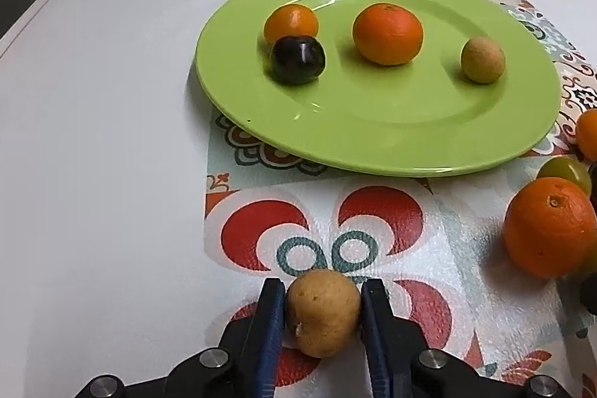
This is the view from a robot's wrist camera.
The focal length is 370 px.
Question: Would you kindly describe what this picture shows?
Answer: A gripper holds a round tan item above a patterned cloth, with a green plate holding fruit beyond it and more fruit off to the right.

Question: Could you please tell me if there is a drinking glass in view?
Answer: No, there isn't.

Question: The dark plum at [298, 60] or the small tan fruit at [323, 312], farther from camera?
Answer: The dark plum.

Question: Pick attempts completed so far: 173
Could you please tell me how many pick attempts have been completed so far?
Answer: So far, 173 pick attempts have been completed.

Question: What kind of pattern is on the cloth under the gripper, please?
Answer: Floral, with petal shapes and circles

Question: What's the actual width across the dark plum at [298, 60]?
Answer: About 0.028 meters.

